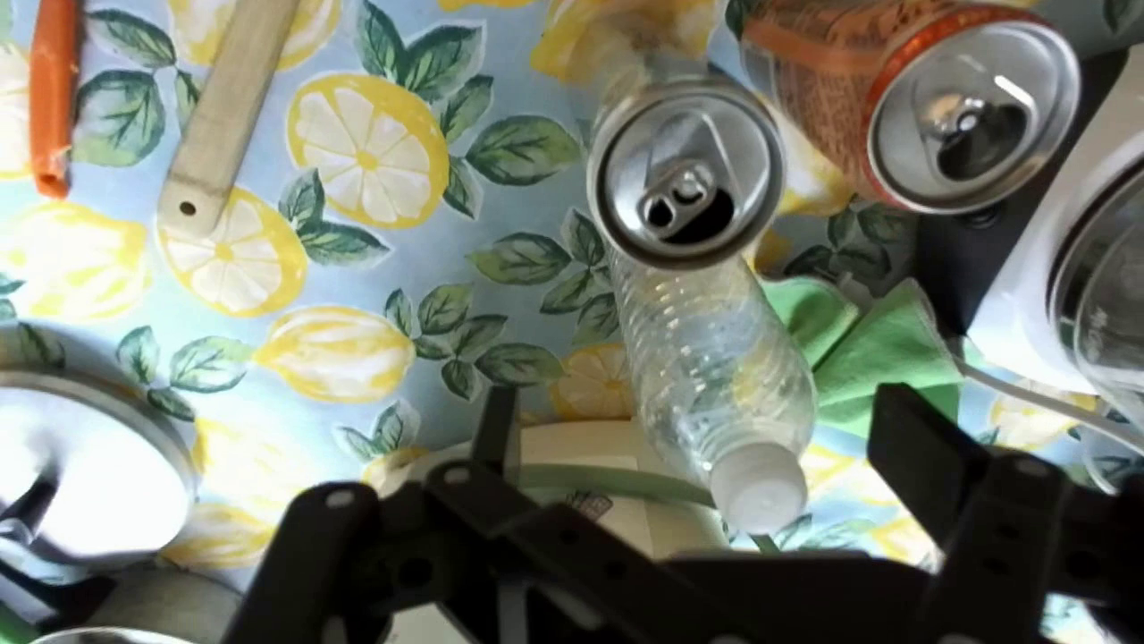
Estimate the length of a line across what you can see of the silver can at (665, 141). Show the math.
Physical span ≈ 5.1 cm
Endpoints: (590, 147), (777, 133)
Span in pixels = sqrt((777 - 590)^2 + (147 - 133)^2) = 188 px
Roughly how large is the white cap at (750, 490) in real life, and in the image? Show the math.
Physical span ≈ 2.7 cm
Endpoints: (716, 504), (802, 471)
Span in pixels = sqrt((802 - 716)^2 + (504 - 471)^2) = 92 px
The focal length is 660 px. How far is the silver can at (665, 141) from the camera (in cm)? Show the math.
Distance = focal length * physical span / span in pixels = 660 * 5.1 / 188 = 17.9 cm
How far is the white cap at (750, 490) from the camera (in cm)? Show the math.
Distance = focal length * physical span / span in pixels = 660 * 2.7 / 92 = 19.4 cm
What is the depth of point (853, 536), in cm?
49.6
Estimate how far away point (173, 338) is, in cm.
37.6
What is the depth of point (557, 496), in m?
0.348
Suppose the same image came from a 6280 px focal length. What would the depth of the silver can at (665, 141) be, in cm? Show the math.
Distance = focal length * physical span / span in pixels = 6280 * 5.1 / 188 = 170.4 cm
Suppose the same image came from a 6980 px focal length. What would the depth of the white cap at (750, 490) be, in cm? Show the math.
Distance = focal length * physical span / span in pixels = 6980 * 2.7 / 92 = 204.8 cm
